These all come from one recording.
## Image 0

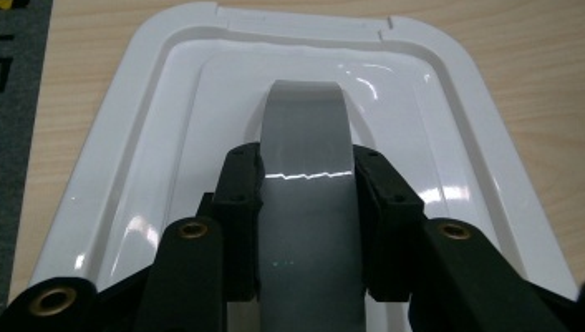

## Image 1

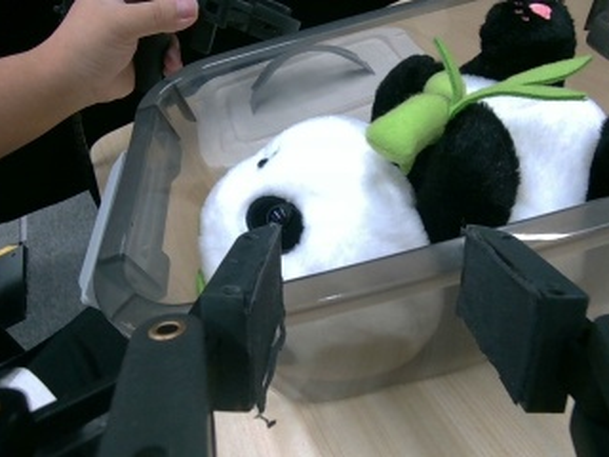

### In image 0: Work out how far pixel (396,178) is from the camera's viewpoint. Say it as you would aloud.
eighty-eight millimetres

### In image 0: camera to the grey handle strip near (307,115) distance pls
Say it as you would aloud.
one hundred ten millimetres

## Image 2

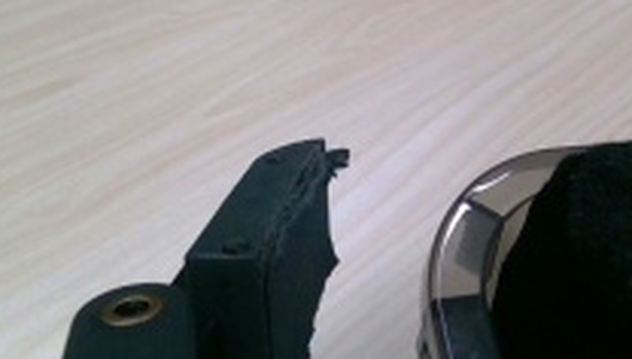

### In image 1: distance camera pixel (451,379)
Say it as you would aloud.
two hundred ten millimetres

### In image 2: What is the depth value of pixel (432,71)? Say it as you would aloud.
three hundred forty-two millimetres

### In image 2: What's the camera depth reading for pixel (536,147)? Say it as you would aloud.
three hundred eleven millimetres

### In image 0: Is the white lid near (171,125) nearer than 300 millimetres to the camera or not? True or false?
true

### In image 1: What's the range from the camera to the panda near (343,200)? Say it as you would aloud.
one hundred seventy-two millimetres

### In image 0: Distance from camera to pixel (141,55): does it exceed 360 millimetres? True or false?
false

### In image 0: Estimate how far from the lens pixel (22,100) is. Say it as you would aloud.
eight hundred thirty-five millimetres

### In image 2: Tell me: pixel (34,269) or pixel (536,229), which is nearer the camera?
pixel (536,229)

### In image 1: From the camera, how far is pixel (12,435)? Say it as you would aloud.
fifty-five millimetres

